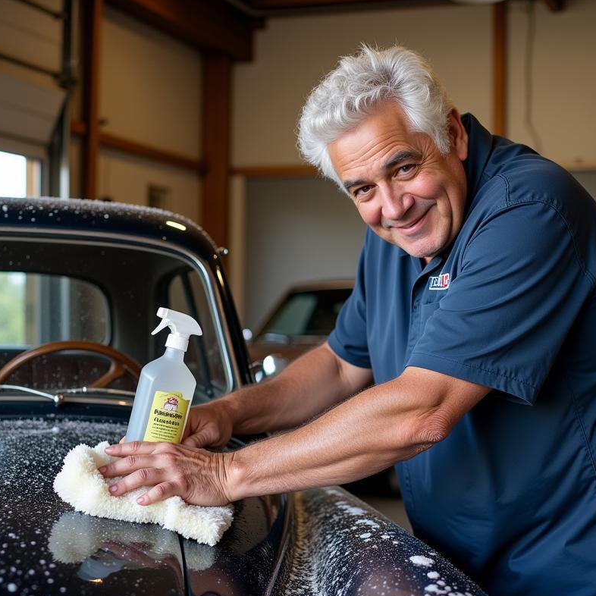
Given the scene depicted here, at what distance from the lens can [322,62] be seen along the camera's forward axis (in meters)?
11.4

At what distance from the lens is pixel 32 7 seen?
321 inches

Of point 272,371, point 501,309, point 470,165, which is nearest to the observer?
point 501,309

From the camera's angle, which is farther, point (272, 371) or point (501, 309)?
point (272, 371)

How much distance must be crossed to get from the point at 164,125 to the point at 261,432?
8.92 m

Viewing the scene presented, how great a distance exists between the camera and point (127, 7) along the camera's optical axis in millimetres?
9769

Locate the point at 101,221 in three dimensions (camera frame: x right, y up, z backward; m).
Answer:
(-0.48, 0.19, -2.39)

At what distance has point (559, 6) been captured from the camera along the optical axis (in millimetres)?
10386

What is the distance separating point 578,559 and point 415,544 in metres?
0.29

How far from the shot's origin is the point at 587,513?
1.65 meters

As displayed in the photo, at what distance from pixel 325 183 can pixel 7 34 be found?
4308 millimetres

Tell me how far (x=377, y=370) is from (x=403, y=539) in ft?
1.67

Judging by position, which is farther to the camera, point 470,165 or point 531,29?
point 531,29

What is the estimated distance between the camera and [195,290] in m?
2.52

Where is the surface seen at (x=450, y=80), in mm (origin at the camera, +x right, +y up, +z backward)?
(1720, 2444, -10813)

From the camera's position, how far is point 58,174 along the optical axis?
28.1ft

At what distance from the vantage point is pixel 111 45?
32.1ft

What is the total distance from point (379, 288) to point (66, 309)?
945 mm

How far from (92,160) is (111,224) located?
6.87 metres

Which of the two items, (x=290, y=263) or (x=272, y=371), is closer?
(x=272, y=371)

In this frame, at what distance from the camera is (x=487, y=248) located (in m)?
1.56

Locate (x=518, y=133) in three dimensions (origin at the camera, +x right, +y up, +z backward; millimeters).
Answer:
(2434, 1822, -10579)

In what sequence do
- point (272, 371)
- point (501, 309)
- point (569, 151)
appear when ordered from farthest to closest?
point (569, 151), point (272, 371), point (501, 309)
